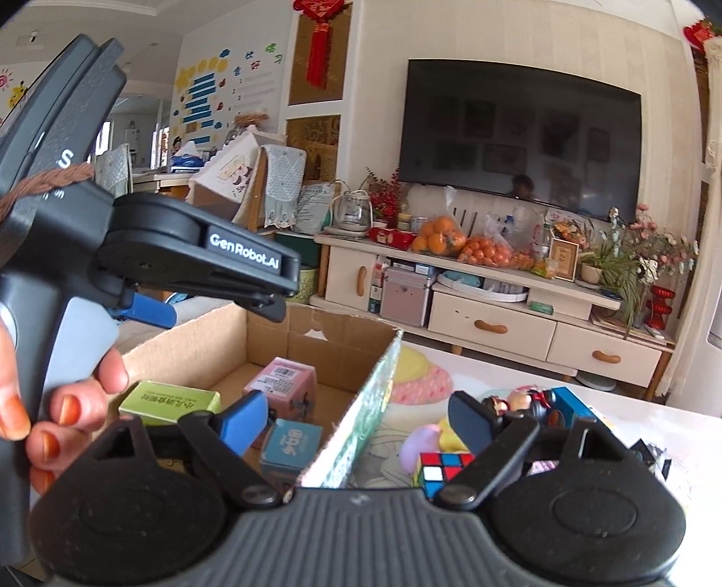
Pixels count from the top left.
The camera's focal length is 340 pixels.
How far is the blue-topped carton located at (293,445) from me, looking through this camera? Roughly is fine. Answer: 8 inches
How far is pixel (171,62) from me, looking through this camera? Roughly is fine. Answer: 90 inches
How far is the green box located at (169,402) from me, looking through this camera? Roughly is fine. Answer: 9 inches
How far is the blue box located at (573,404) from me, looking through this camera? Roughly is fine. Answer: 12 inches
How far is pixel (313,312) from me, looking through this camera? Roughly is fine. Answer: 15 inches
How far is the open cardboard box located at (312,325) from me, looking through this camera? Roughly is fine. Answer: 15 inches
